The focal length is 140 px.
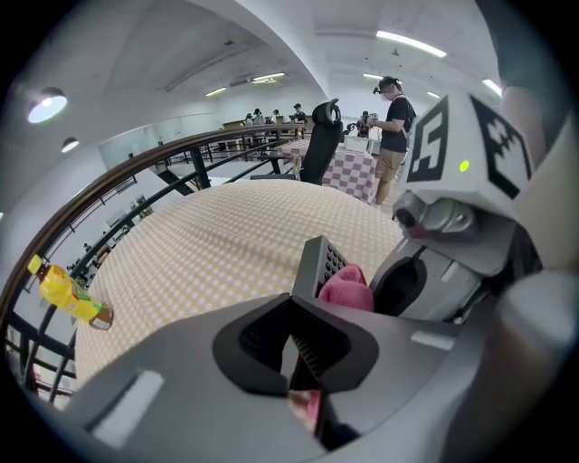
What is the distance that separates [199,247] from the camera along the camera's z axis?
307mm

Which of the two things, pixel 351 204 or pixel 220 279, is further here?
pixel 351 204

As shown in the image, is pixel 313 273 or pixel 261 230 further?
pixel 261 230

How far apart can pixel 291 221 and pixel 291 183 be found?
0.807 feet

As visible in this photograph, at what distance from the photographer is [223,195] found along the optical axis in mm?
485

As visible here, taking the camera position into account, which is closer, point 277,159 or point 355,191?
point 277,159

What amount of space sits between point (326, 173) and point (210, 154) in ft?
14.033

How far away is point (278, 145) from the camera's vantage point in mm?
1657

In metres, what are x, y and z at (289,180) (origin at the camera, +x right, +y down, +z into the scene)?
(-0.002, -0.208, 0.572)

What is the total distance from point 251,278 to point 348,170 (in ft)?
4.514

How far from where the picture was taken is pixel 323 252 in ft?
0.480

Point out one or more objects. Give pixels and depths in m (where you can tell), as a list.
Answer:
- keypad [327,264]: 0.141 m
- yellow bottle [67,295]
- checked desk [208,244]: 0.314 m

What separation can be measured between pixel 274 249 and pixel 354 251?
7.19 inches

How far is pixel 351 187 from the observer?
1.348 metres

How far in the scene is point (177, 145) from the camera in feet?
1.866

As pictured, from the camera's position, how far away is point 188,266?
10.45 inches

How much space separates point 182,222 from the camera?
0.375m

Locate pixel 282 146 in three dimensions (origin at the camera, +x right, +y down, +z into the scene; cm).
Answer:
(-6.6, -78.4, 119.9)
